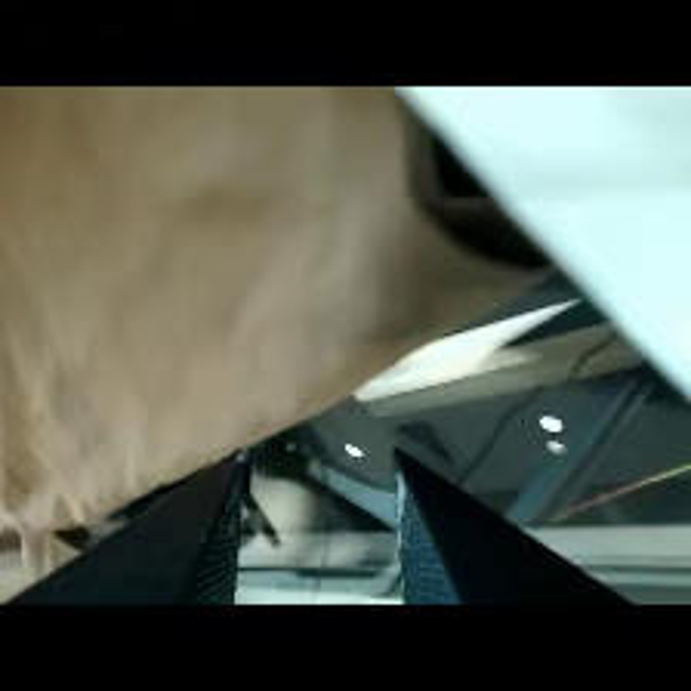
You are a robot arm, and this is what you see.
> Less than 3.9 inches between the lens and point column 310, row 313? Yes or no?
no
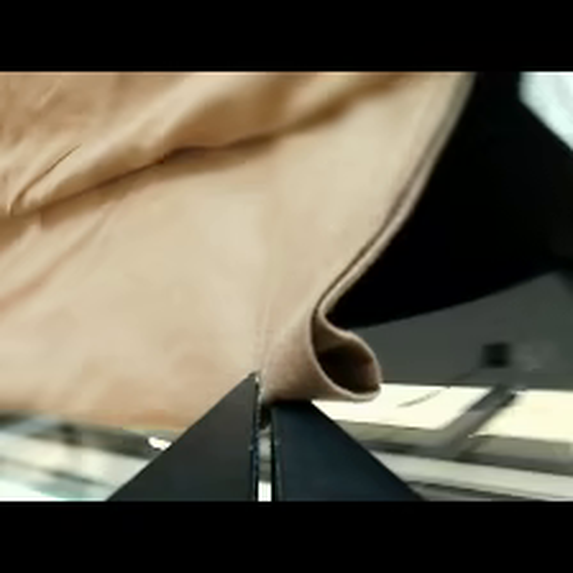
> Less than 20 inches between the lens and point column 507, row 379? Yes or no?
yes
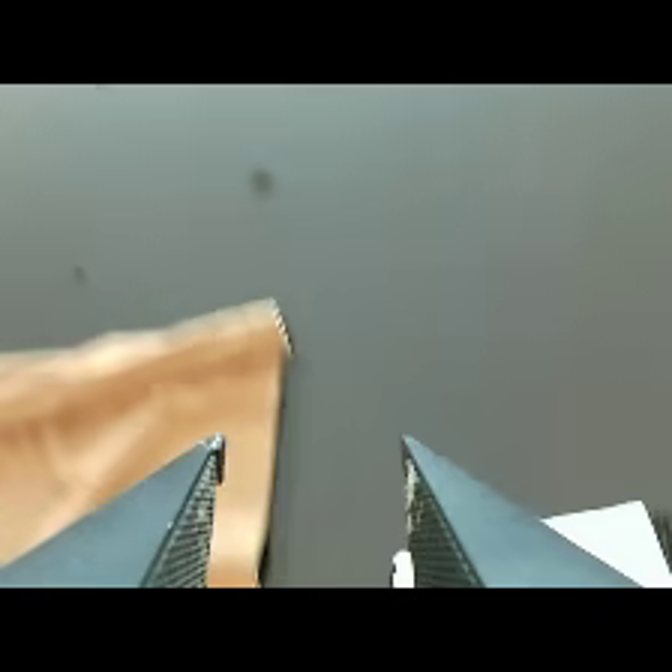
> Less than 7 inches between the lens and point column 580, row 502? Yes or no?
no
